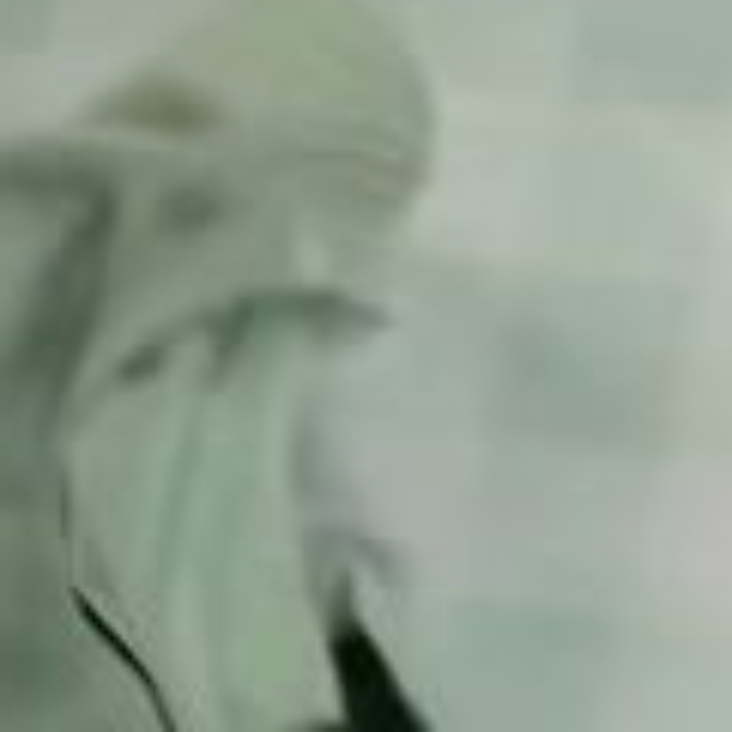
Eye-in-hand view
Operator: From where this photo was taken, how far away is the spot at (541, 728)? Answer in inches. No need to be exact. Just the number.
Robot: 13
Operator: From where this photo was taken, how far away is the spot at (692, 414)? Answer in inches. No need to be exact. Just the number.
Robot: 13
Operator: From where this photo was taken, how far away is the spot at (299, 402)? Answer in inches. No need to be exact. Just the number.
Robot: 13
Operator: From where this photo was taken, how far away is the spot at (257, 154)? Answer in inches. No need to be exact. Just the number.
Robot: 13
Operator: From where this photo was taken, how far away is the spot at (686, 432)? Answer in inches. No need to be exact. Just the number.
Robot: 13
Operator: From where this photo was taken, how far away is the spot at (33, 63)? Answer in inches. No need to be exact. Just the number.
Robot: 13
